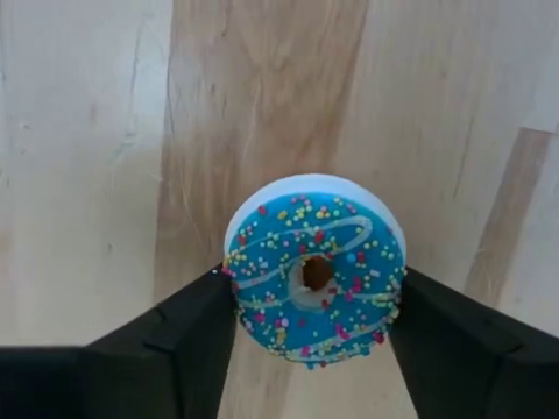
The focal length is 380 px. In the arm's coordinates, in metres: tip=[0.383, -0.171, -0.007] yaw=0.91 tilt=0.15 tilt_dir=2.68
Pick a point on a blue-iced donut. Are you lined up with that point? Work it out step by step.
Blue-iced donut: at (313, 281)
Going straight down, the gripper lands at: (313, 279)
Error right in the image ≈ 0.000 m
Error up in the image ≈ 0.005 m
Image right, in the arm's axes = (cos(yaw), sin(yaw)) = (cos(0.91), sin(0.91)) = (0.614, 0.790)
Image up, in the arm's axes = (-sin(yaw), cos(yaw)) = (-0.790, 0.614)
Move = error right · image right + error up · image up = 0.000 · (0.614, 0.790) + 0.005 · (-0.790, 0.614) = (-0.004, 0.003) m
Goal = tip + move = (0.383, -0.171) + (-0.004, 0.003) = (0.379, -0.168) m
Distance to move = √((-0.004)² + 0.003²) = 0.005 m
Lined up (within 0.02 m)? 0.005 < 0.02, so yes
